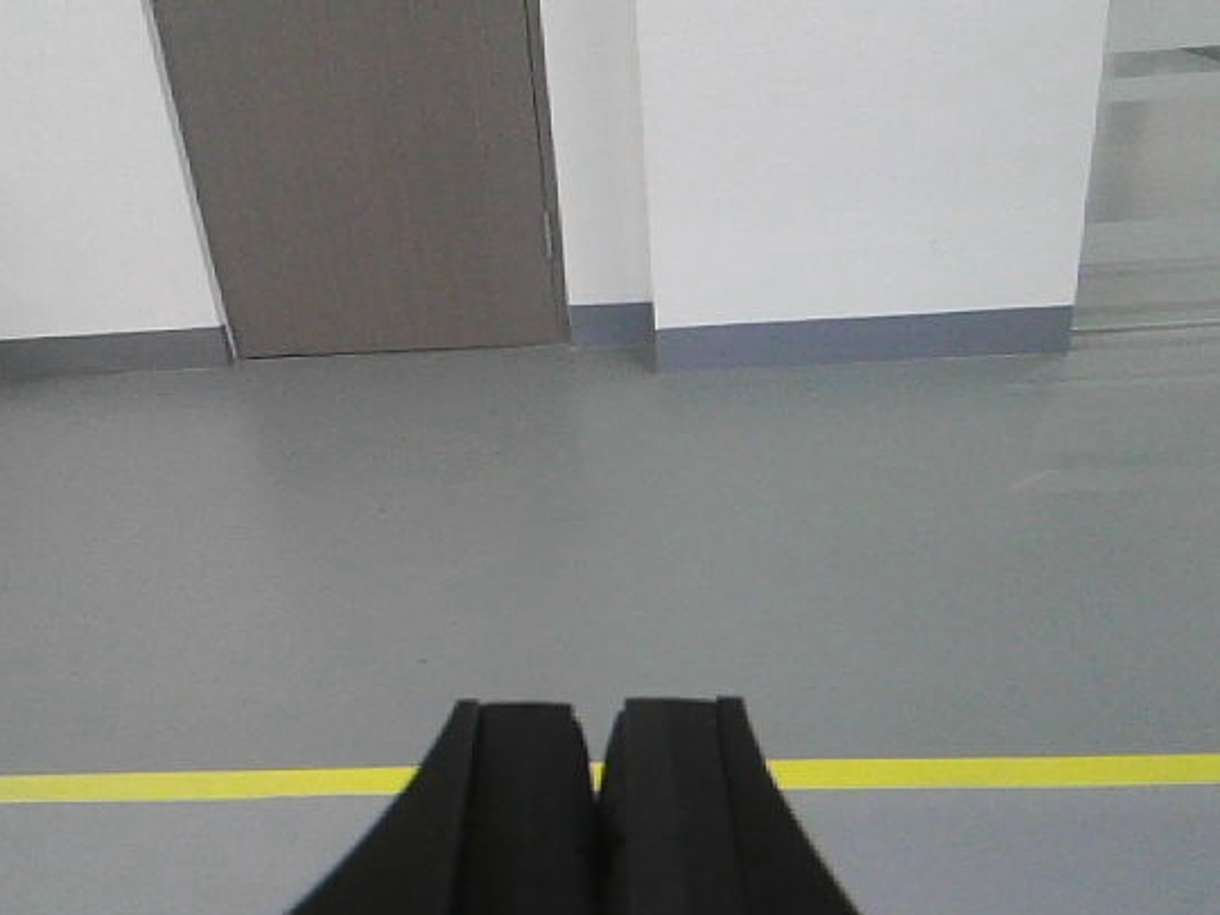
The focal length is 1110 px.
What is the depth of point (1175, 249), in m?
2.436
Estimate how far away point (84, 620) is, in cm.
183.2
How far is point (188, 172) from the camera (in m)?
2.705
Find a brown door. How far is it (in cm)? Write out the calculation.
Location: (367, 170)
Edges: (194, 180), (553, 162)
Apparent size = √((553 − 194)² + (180 − 162)²) = 359 px
Real size ≈ 87.6 cm
Depth = focal length × real size / apparent size = 1110 × 87.6 / 359 = 270.9 cm
